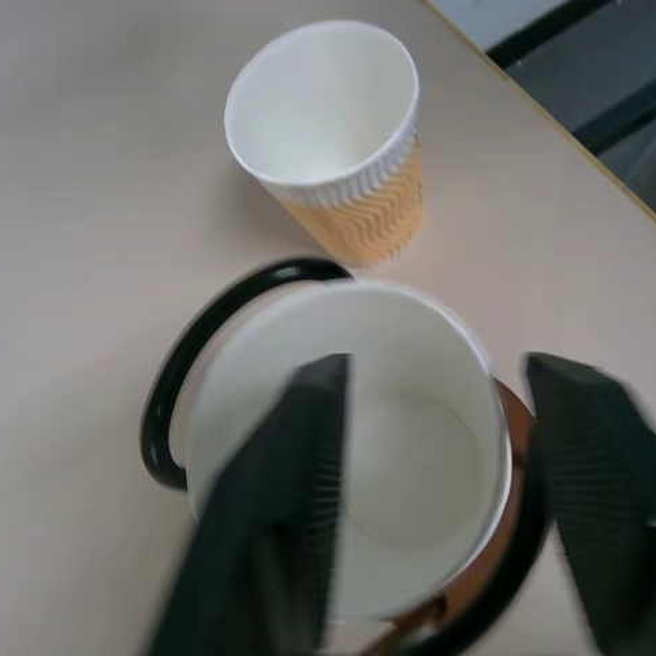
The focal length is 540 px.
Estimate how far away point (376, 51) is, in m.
0.20
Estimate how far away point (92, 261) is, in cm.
28.9
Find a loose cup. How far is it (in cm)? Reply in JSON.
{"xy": [331, 130], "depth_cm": 23.2}
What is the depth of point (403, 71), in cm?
19.1
